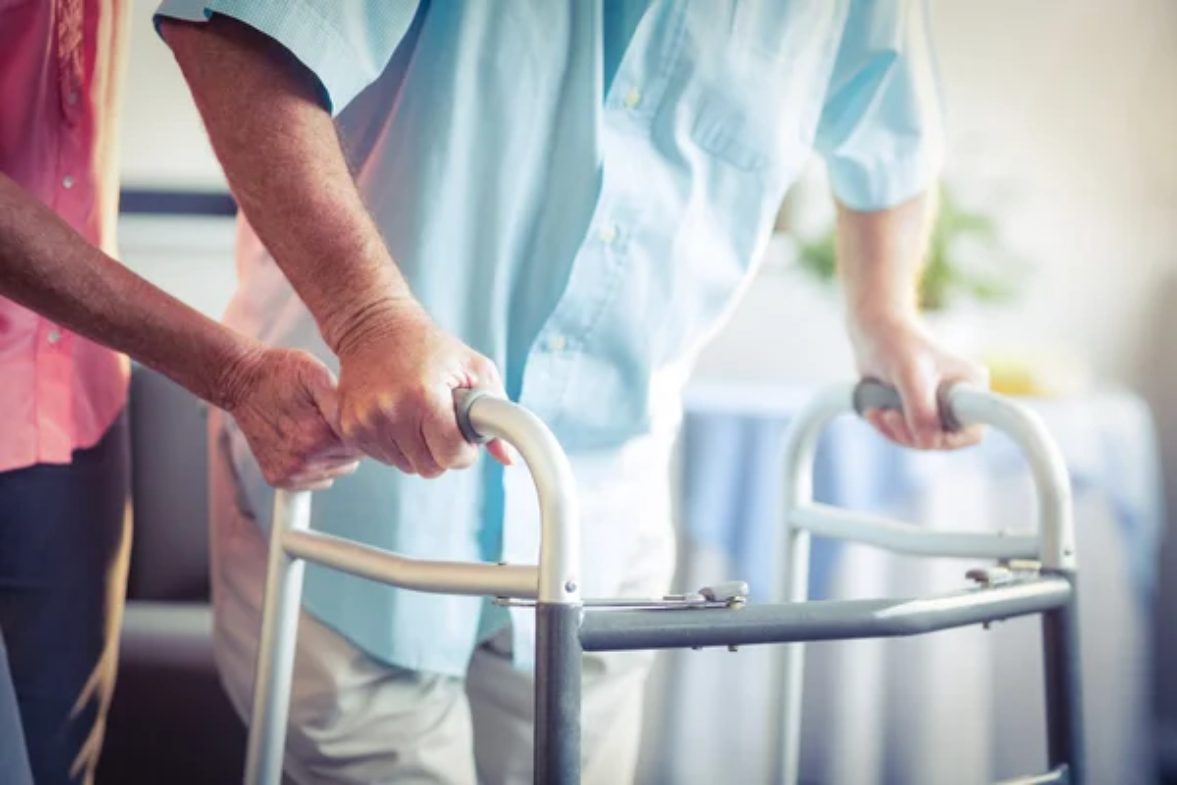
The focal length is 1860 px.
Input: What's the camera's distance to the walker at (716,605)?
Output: Somewhere near 126.0 cm.
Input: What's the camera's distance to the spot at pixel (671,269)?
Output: Somewhere near 157.9 cm.
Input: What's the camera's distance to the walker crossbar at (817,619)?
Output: Somewhere near 127.2 cm.
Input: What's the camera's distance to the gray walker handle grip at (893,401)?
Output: Somewhere near 170.3 cm.
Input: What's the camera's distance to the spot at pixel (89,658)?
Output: Somewhere near 164.2 cm.
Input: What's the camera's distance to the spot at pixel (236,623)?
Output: Somewhere near 167.8 cm.
